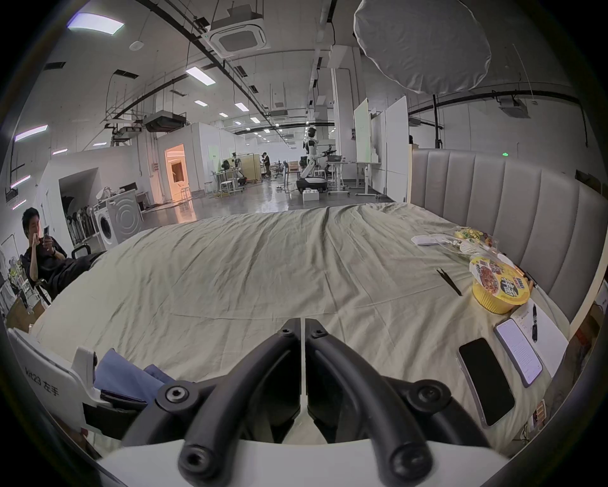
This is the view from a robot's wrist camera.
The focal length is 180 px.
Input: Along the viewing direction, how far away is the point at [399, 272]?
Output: ~1.3 feet.
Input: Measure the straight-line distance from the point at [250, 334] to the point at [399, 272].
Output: ~1.2 feet.
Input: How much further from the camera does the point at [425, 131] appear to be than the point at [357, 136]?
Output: ~8.5 feet.
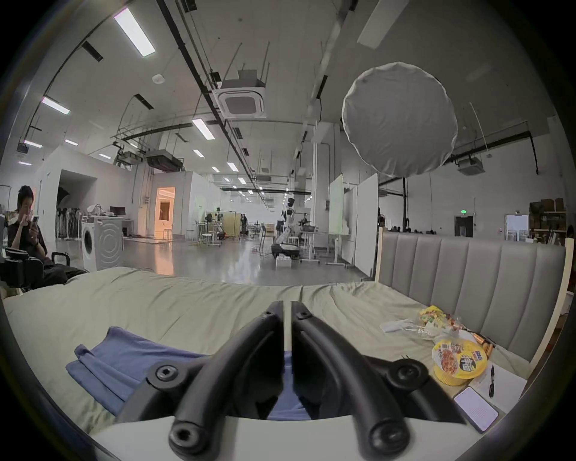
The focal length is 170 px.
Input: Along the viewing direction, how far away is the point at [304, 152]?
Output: ~22.7 feet.
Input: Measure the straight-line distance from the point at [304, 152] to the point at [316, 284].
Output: ~20.1 feet.
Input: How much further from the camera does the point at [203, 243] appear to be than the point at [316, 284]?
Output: ~10.9 feet.
